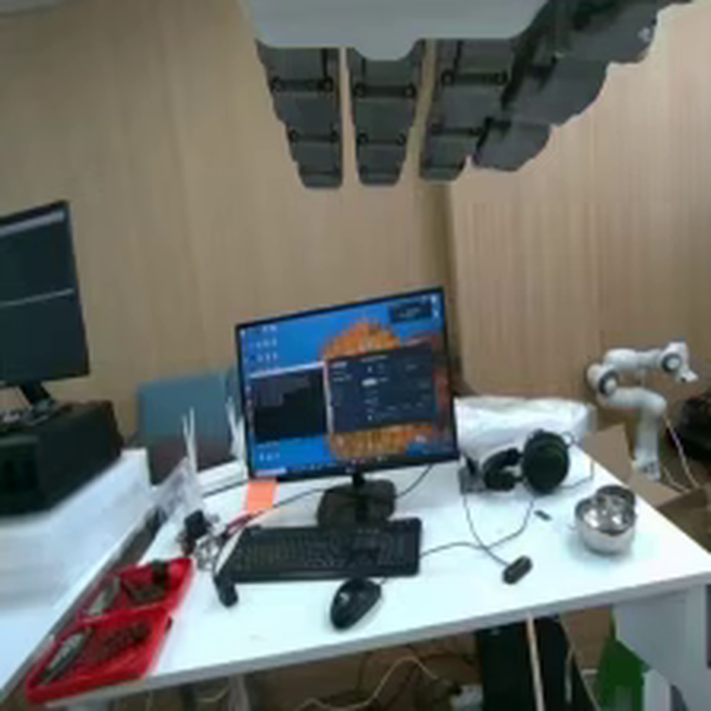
Prompt: The side desk @ (445, 595) and the keyboard @ (322, 550): which one is nearer to the camera?
Response: The side desk.

Prompt: How wide is the metal bowl @ (607, 518), so I know how far to open the claw?
Response: ~10.3 centimetres.

Prompt: Estimate how far from the lens the metal bowl @ (607, 518) is.
Response: ~82.7 centimetres.

